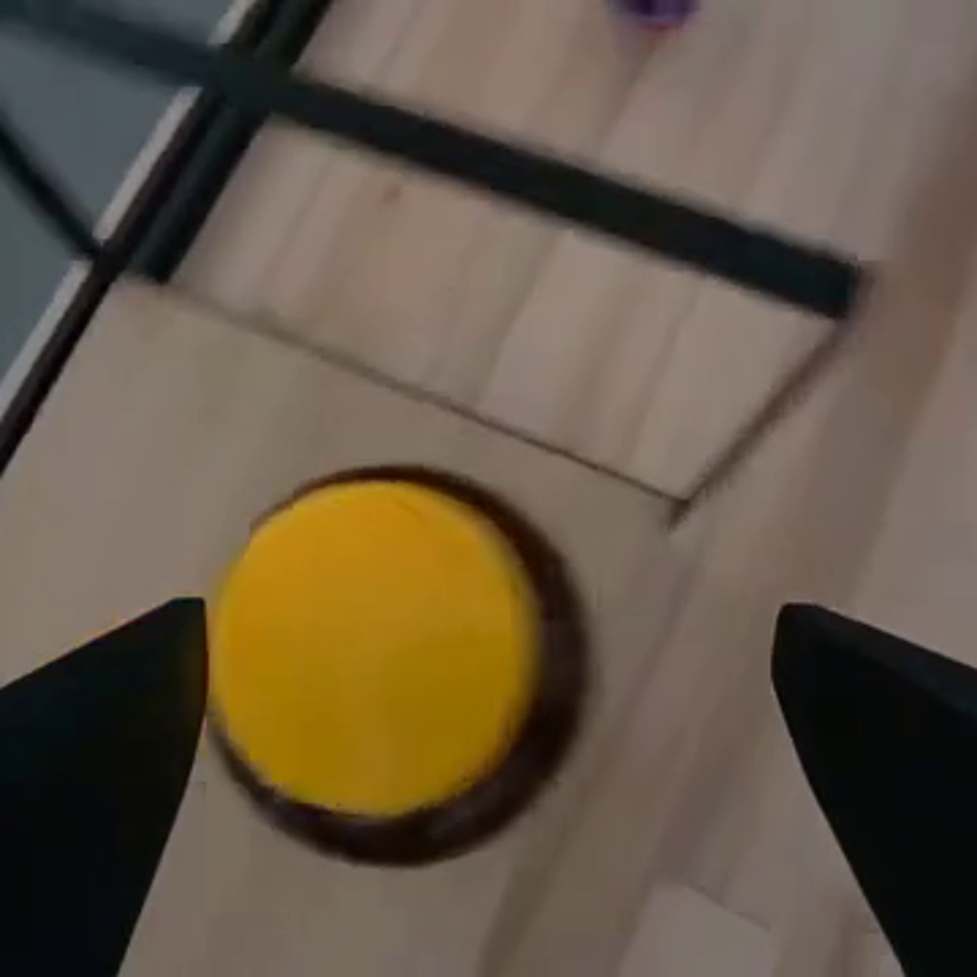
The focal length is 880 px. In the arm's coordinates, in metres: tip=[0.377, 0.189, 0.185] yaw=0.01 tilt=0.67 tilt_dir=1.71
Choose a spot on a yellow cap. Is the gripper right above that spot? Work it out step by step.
Yellow cap: pixel (378, 652)
Going straight down, the gripper lands at: (513, 664)
Error right in the image: about -0.019 m
Error up in the image: about 0.002 m
Image right, in the arm's axes = (cos(yaw), sin(yaw)) = (cos(0.01), sin(0.01)) = (1.000, 0.010)
Image up, in the arm's axes = (-sin(yaw), cos(yaw)) = (-0.010, 1.000)
Move = error right * image right + error up * image up = -0.019 * (1.000, 0.010) + 0.002 * (-0.010, 1.000) = (-0.019, 0.002) m
New position = tip + move = (0.377, 0.189) + (-0.019, 0.002) = (0.358, 0.191) m
Distance to move = sqrt((-0.019)^2 + 0.002^2) = 0.019 m
Lined up (within 0.02 m)? 0.019 < 0.02, so yes
